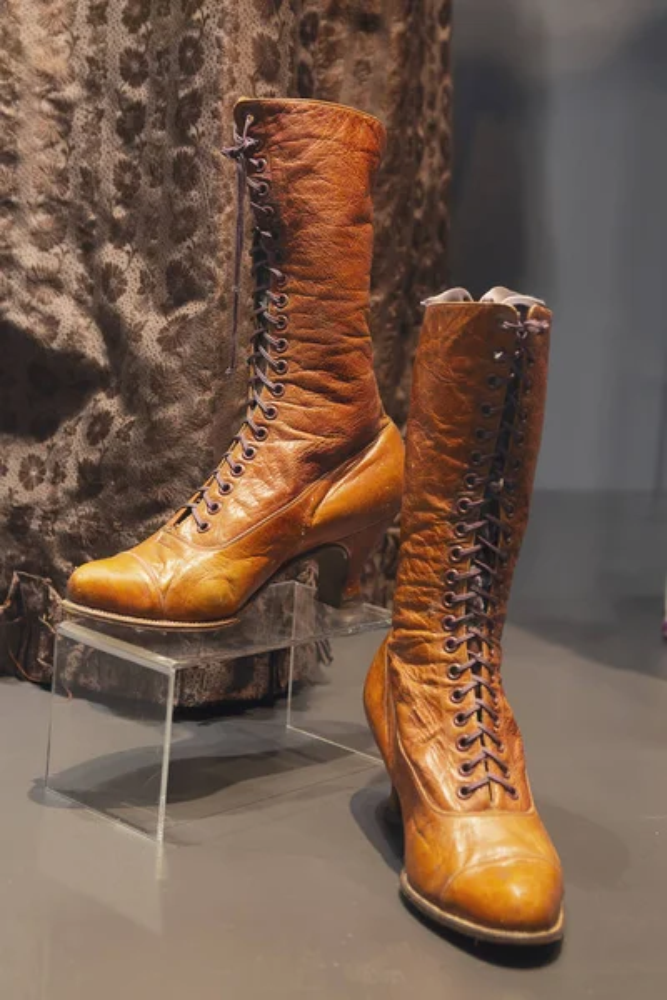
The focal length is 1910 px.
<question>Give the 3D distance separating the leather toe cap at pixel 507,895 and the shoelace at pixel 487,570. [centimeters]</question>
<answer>16.7 cm.</answer>
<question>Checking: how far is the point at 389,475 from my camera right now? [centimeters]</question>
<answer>108.9 cm.</answer>
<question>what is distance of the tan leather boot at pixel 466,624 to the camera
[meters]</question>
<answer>0.945 m.</answer>
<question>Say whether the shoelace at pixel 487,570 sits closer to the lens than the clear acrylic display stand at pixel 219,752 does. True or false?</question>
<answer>True.</answer>
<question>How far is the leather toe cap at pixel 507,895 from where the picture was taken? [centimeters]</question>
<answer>85.7 cm.</answer>
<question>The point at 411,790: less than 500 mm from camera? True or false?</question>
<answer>False.</answer>
